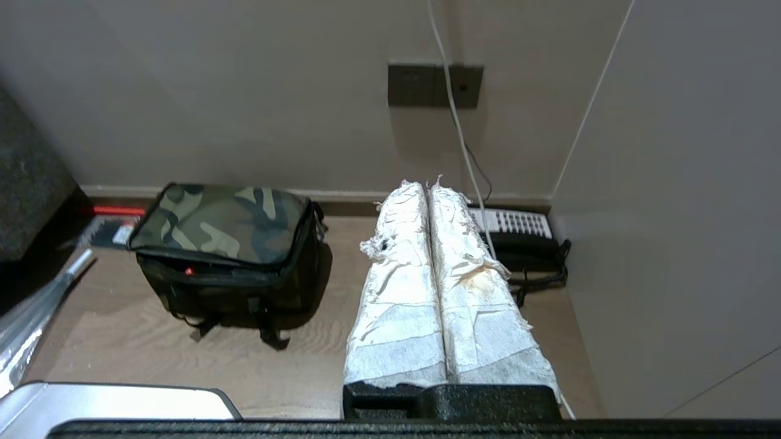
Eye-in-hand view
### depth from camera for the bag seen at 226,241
The range from the camera to the bag seen at 226,241 is 737 mm.

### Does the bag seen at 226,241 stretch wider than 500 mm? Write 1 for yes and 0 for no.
0

